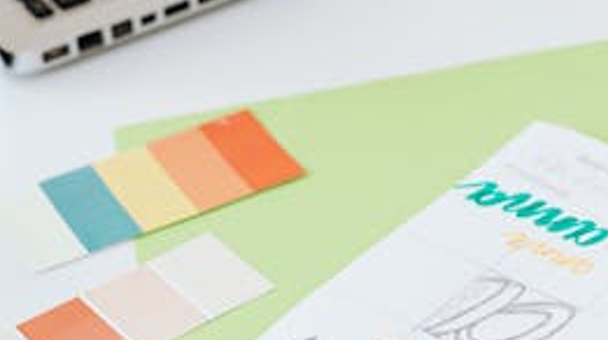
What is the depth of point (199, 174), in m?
0.854
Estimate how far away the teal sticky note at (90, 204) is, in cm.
83.3
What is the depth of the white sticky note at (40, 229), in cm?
82.3
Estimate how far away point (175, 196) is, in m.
0.844
